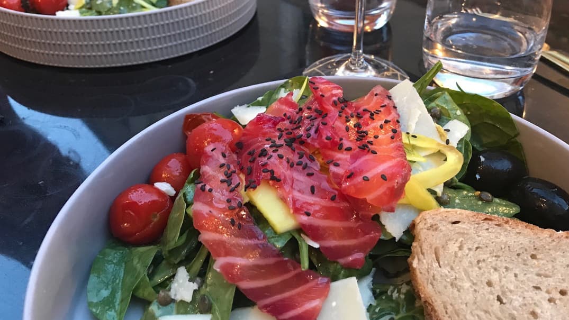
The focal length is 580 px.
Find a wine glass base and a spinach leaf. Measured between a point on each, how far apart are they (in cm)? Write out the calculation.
Wine glass base: pixel (349, 70), depth ≈ 33.5 cm
Spinach leaf: pixel (178, 213), depth ≈ 20.8 cm
Difference across the image ≈ 10.0 cm
Depth difference = 33.5 − 20.8 = 12.7 cm
Distance = √(difference across the image² + depth difference²) = √(10.0² + 12.7²) = 16.2 cm
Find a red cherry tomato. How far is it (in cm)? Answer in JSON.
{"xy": [140, 213], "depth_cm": 21.0}
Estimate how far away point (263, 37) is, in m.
0.390
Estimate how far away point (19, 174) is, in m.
0.274
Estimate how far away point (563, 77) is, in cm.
33.8
